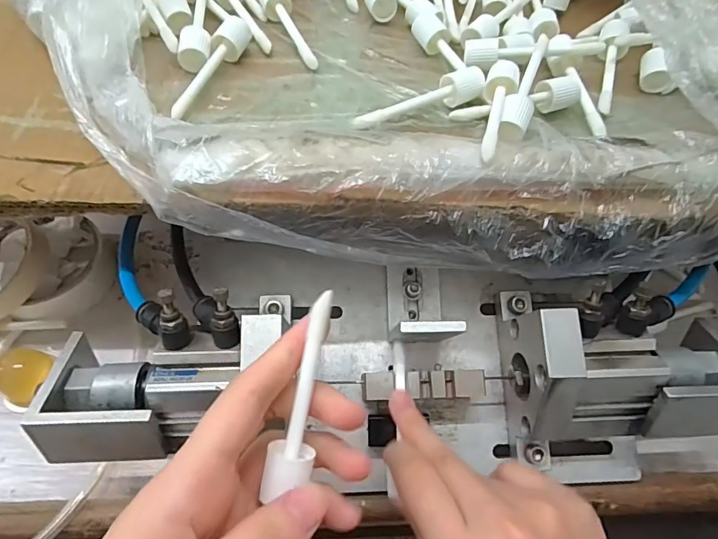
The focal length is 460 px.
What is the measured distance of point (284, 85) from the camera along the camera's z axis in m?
0.280

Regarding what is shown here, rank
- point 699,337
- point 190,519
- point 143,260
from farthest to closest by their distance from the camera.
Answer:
point 143,260
point 699,337
point 190,519

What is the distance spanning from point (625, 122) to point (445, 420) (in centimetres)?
21.4

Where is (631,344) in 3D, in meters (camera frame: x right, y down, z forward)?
(0.149, 0.041, 0.252)

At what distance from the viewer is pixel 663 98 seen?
287 mm

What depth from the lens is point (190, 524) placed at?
0.448 ft

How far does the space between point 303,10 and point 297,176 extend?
16.9cm

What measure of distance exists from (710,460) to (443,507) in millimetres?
242

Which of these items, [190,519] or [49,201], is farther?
[49,201]

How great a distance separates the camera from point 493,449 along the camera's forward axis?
0.291m

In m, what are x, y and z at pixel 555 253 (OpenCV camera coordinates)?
(0.099, -0.008, 0.233)

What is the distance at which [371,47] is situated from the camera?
305 mm

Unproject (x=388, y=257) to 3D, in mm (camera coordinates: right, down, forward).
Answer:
(16, -7, 245)

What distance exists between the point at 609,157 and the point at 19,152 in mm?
309

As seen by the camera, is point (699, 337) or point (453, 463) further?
point (699, 337)

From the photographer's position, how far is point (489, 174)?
8.78 inches

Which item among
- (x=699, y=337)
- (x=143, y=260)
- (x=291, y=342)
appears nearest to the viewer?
(x=291, y=342)

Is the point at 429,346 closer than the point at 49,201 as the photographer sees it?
No

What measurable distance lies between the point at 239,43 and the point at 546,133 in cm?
18.9

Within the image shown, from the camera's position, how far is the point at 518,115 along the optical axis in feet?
0.823

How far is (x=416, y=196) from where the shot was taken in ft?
0.714

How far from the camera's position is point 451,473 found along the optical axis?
0.684 ft

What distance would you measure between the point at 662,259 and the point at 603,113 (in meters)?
0.093
